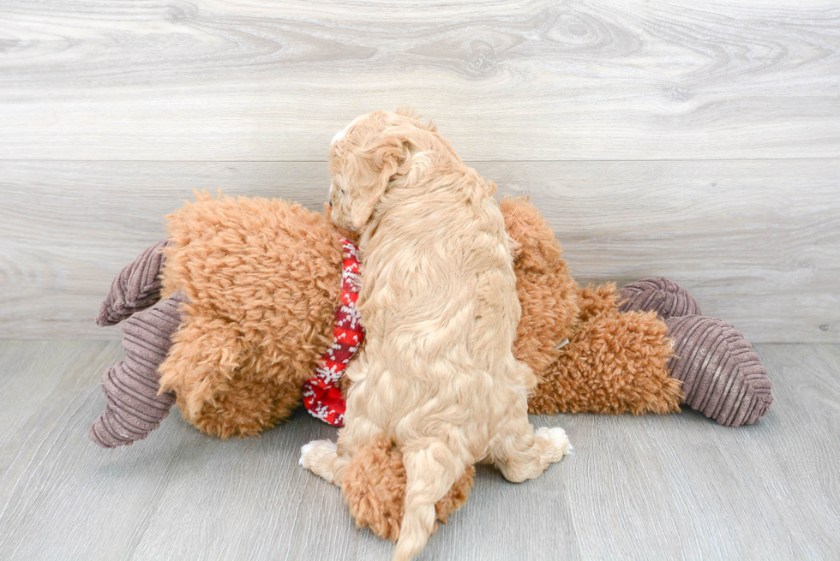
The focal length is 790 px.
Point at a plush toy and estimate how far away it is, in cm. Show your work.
Pixel: (300, 337)
Edges: (99, 322), (758, 358)
Span in the image = √((758 - 99)² + (358 - 322)²) = 660 px
Real span ≈ 50.5 cm
Depth = focal length × real span / span in the image = 790 × 50.5 / 660 = 60.4 cm
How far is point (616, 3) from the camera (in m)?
0.670
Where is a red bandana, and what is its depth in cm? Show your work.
Pixel: (339, 348)
Edges: (322, 420), (355, 245)
Span in the image = √((355 - 322)² + (420 - 245)²) = 178 px
Real span ≈ 13.6 cm
Depth = focal length × real span / span in the image = 790 × 13.6 / 178 = 60.4 cm
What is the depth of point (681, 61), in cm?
68.6
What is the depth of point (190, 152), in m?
0.706
